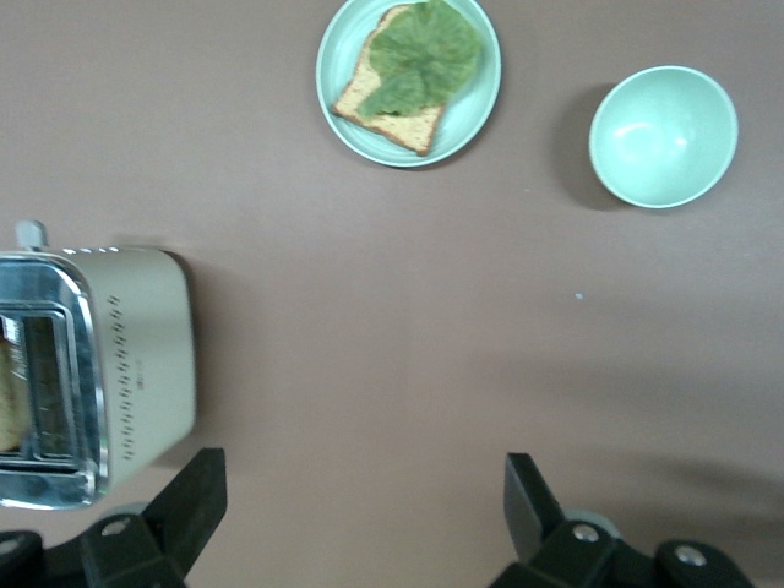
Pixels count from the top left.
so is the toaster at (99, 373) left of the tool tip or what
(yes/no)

yes

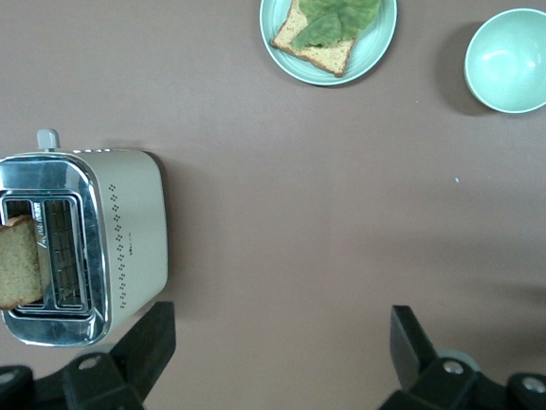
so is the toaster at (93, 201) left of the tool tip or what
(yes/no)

yes

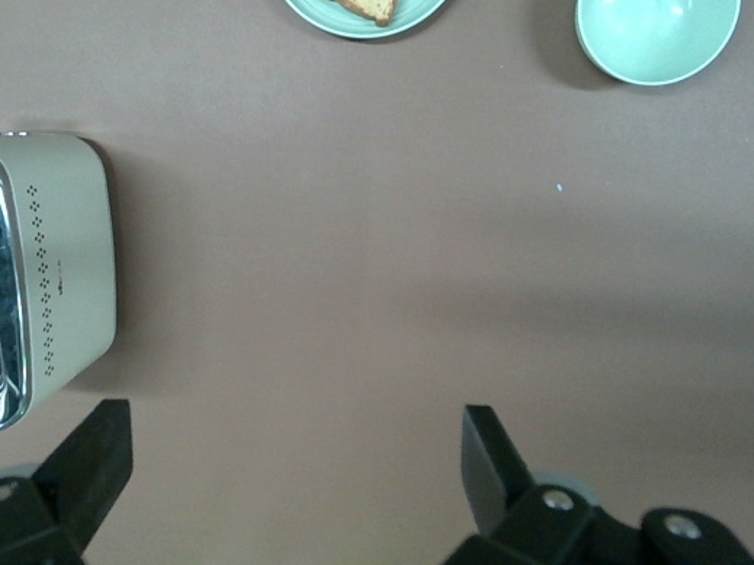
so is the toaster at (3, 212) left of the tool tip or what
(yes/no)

yes

